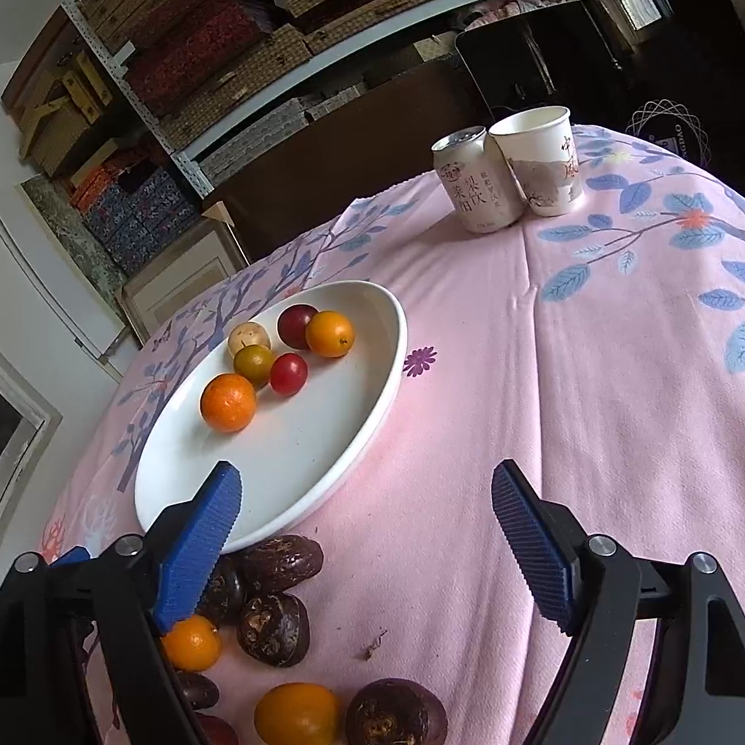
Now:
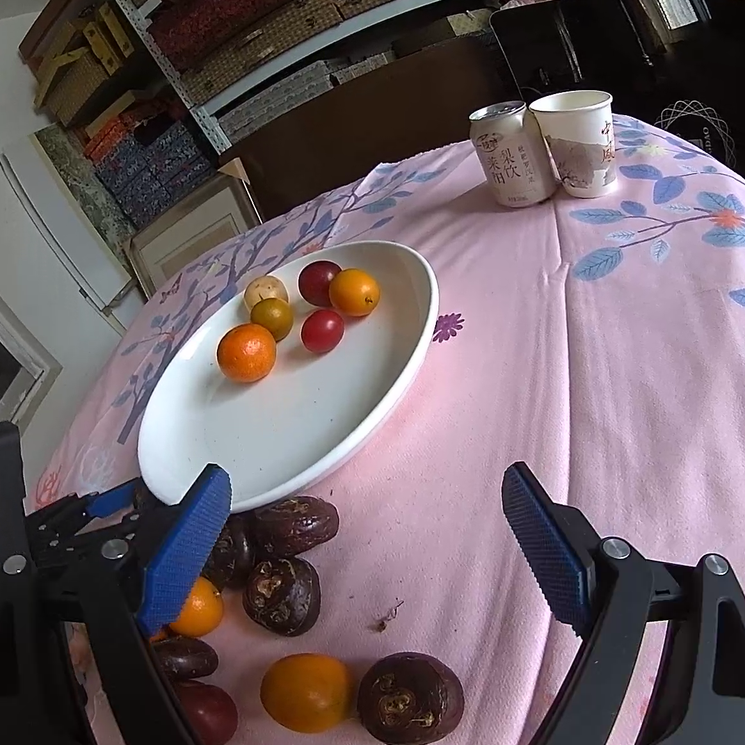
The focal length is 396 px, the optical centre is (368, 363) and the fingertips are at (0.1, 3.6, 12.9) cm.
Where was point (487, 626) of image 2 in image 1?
[467, 650]
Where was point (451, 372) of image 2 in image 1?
[424, 405]
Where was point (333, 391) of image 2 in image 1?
[313, 432]
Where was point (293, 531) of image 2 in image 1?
[278, 569]
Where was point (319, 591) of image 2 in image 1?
[307, 624]
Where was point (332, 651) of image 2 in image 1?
[322, 680]
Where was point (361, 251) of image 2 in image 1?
[334, 293]
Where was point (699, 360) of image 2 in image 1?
[670, 369]
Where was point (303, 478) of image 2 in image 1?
[287, 517]
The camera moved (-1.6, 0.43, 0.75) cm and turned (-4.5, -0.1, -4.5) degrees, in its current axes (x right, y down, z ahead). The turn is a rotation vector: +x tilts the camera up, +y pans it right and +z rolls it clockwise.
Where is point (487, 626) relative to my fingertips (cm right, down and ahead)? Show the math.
Same point in image 1: (467, 650)
Lens distortion: too large to triangulate
Depth ≈ 12.6 cm
Right of the camera ≈ 4.7 cm
Down from the camera ≈ 10.4 cm
From the fingertips = (right, down, depth) - fingertips = (4.7, 10.4, 12.6) - (0.1, 3.6, 12.9) = (4.6, 6.8, -0.3) cm
Would closing now pinch that exact spot? no
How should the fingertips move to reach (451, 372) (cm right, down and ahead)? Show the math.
Same point in image 1: (424, 405)
Lens distortion: small
With the camera's turn undone = (424, 405) rotated by (4.5, 0.1, 4.5) degrees = (422, 378)
Disparity in x = 422 - 451 = -29 px
Pixels from centre = 422 - 368 = 54 px
Depth = (focal length · move right - pixels from centre · move ahead) / disparity = (396 · (-1.6) - 54 · 0.75) / (-29) = (-633.6 - 40.5) / (-29) = -674.1 / (-29) = 23.2 cm
Right of the camera = (x - centre x) · depth / focal length = (451 - 368) · 23.2 / 396 = 4.9 cm
Down from the camera = (y - centre y) · depth / focal length = (372 - 363) · 23.2 / 396 = 0.5 cm
From the fingertips = (right, down, depth) - fingertips = (4.9, 0.5, 23.2) - (0.1, 3.6, 12.9) = (4.8, -3.1, 10.3) cm
Would closing now pinch that exact spot? no
